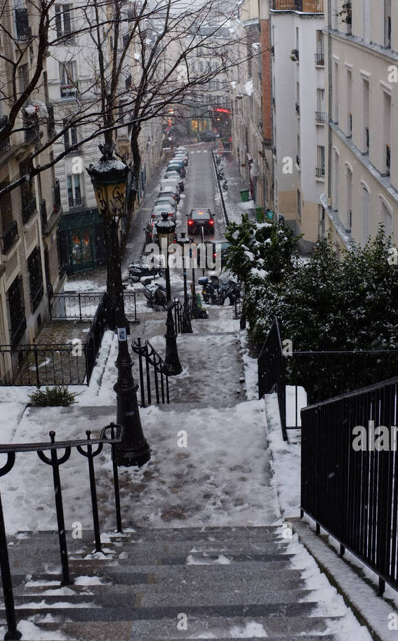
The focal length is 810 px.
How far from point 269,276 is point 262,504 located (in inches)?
308

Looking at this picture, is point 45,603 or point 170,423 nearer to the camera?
point 45,603

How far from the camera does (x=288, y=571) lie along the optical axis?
219 inches

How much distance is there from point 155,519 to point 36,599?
11.2 feet

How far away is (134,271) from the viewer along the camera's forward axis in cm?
3265

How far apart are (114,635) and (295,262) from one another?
37.3 ft

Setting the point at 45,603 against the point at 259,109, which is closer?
the point at 45,603

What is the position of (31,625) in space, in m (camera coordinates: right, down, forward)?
(-0.88, 1.60, 4.32)

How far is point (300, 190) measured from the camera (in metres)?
38.9

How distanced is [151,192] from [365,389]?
56.3m

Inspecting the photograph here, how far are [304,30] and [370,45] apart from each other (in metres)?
16.2

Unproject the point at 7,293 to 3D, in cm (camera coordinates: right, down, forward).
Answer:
(-519, -74, 2194)

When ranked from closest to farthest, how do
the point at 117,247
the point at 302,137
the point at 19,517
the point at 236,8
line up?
the point at 19,517
the point at 117,247
the point at 236,8
the point at 302,137

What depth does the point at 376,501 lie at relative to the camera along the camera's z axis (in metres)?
4.76

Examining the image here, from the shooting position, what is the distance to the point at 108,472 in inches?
367

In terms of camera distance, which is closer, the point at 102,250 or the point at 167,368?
the point at 167,368

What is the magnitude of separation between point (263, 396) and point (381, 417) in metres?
7.01

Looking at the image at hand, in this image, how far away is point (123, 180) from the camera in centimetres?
919

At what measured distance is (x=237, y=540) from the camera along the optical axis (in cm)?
684

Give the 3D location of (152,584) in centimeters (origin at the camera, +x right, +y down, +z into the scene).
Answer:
(-30, 172, 538)

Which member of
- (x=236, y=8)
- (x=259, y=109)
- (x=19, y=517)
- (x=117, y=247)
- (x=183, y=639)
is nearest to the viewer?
(x=183, y=639)

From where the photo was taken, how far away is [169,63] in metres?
41.0

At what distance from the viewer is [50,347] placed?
16.8 metres
